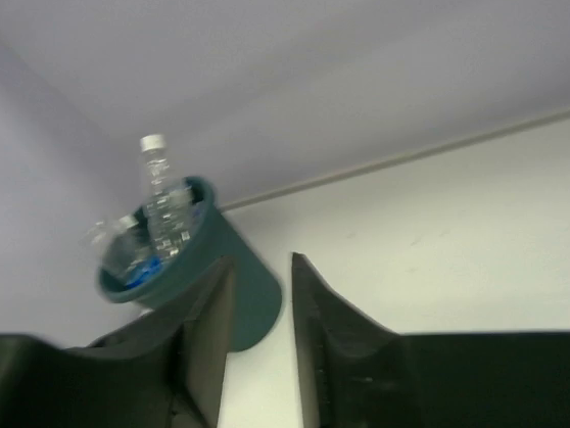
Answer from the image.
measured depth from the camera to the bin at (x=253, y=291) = 63.0 cm.
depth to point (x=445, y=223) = 61.1 cm.
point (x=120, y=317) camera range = 89.6 cm.
